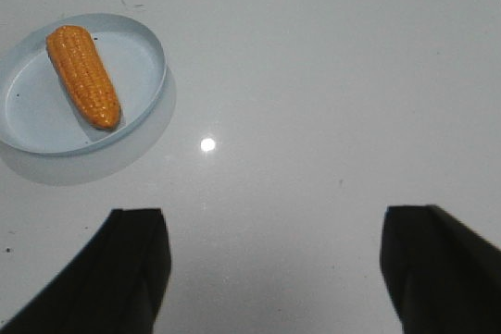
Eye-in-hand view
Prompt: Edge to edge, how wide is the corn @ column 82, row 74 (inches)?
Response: 1.6 inches

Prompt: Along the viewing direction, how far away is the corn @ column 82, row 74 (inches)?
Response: 17.3 inches

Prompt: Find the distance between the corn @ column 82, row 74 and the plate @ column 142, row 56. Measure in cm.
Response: 7.9 centimeters

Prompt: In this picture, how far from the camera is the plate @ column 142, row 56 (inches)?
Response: 19.8 inches

